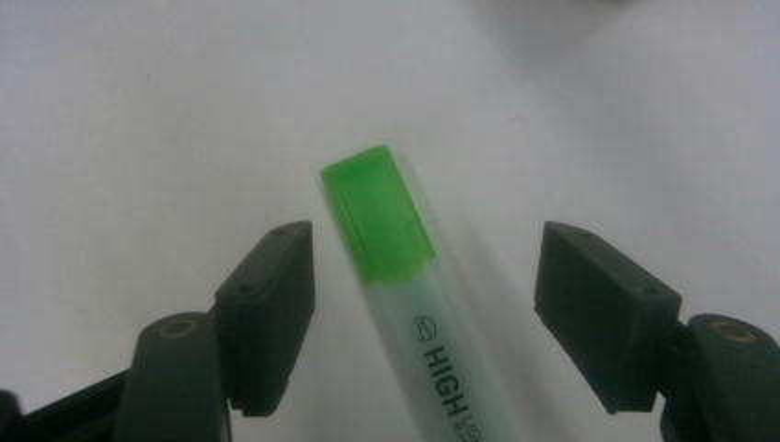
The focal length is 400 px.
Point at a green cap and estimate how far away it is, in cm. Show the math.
Position in the image: (378, 216)
Edges: (353, 158), (403, 278)
Apparent size = √((403 − 353)² + (278 − 158)²) = 130 px
Real size ≈ 4.1 cm
Distance = focal length × real size / apparent size = 400 × 4.1 / 130 = 12.6 cm
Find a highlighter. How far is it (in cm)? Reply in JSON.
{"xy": [451, 391], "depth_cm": 11.5}
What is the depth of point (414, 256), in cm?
12.1
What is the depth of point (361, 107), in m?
0.145
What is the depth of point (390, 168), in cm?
12.7
